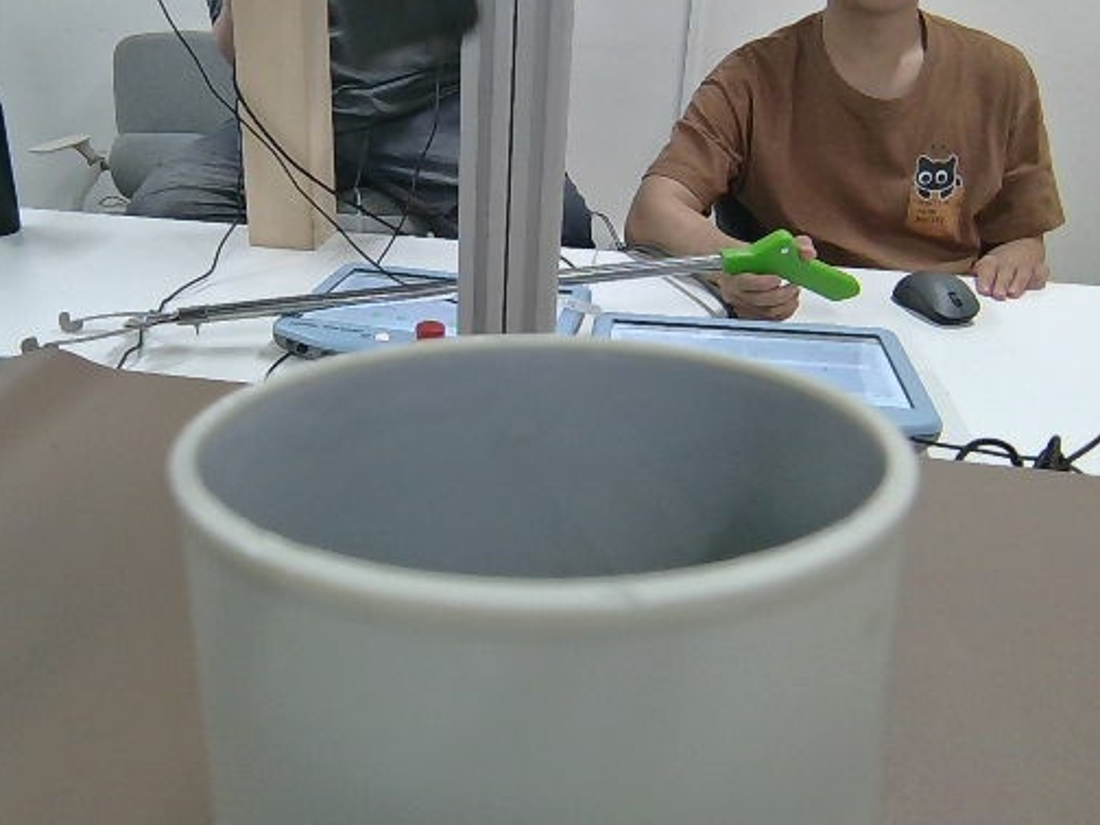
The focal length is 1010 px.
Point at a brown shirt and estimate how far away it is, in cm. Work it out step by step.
Position in the image: (930, 177)
Edge pixels: (672, 133), (1047, 148)
Size in pixels = sqrt((1047 - 672)**2 + (148 - 133)**2) = 375 px
True size ~ 52.0 cm
Depth = focal length * true size / size in pixels = 1010 * 52.0 / 375 = 140.1 cm
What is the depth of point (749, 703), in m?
0.101
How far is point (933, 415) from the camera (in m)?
0.846
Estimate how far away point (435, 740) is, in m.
0.099
